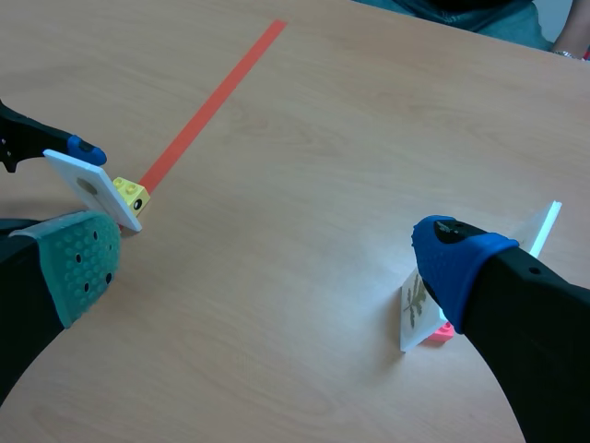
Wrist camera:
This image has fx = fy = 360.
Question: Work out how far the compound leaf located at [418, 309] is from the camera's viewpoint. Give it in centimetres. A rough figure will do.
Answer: 26 centimetres

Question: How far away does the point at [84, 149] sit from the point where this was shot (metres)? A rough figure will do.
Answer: 0.31 metres

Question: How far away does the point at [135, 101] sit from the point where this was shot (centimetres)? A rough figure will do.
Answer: 43 centimetres

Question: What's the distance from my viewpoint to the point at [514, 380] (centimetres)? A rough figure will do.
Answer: 8 centimetres

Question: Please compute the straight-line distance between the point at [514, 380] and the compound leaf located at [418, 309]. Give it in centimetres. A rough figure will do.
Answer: 19 centimetres

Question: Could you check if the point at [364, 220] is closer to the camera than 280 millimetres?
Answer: No

